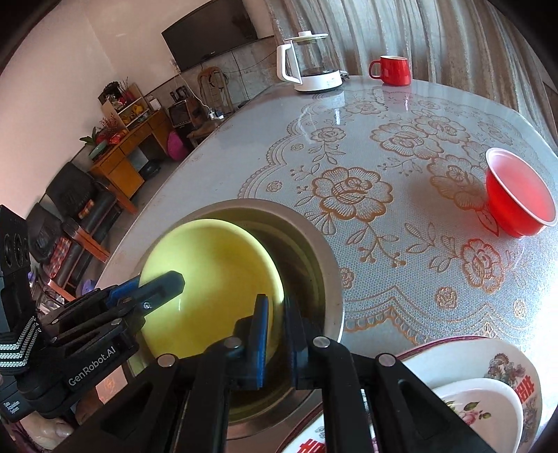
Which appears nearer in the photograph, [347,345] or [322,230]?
[347,345]

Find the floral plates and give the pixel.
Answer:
(488, 383)

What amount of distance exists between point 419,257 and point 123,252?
1.284 ft

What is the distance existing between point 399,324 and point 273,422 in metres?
0.11

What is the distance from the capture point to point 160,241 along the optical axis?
148mm

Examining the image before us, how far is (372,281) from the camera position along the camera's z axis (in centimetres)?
15.5

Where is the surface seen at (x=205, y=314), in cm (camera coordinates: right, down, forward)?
(-5.3, 5.5, 15.5)

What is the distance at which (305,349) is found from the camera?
7.5 centimetres

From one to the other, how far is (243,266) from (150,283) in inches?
2.63

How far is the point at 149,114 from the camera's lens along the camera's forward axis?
210.3 centimetres

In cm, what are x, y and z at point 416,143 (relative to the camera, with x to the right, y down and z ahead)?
(20.9, -14.8, 23.7)

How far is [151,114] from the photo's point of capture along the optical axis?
2.08 m

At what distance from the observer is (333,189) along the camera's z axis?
22.5 centimetres

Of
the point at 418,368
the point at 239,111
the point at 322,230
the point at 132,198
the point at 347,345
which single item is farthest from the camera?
the point at 132,198

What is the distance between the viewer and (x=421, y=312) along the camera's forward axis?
0.13m

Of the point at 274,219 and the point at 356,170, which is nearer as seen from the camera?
the point at 274,219

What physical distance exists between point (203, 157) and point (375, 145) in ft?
1.01

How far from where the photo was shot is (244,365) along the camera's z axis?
7.0 cm
